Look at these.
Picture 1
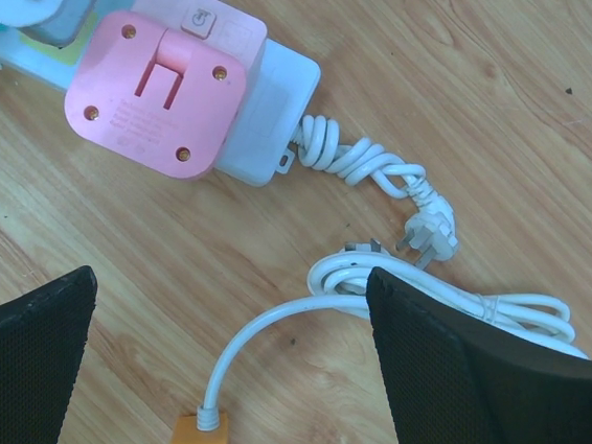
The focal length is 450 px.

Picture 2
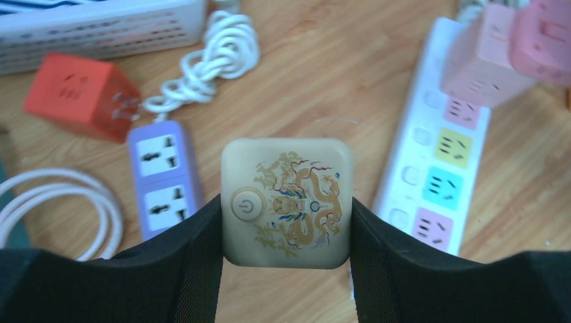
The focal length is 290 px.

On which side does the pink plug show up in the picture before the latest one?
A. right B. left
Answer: B
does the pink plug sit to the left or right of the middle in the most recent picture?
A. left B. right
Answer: B
